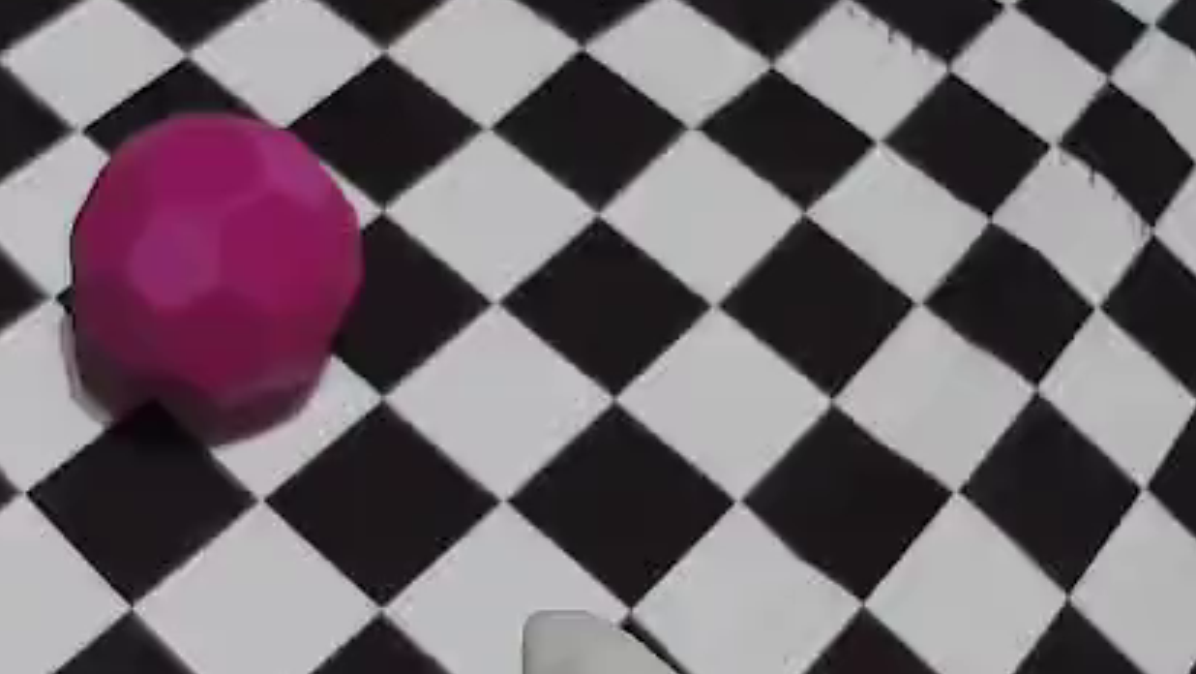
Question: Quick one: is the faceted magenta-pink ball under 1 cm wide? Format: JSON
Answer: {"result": false}

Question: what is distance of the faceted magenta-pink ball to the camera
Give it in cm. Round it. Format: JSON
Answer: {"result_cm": 17}

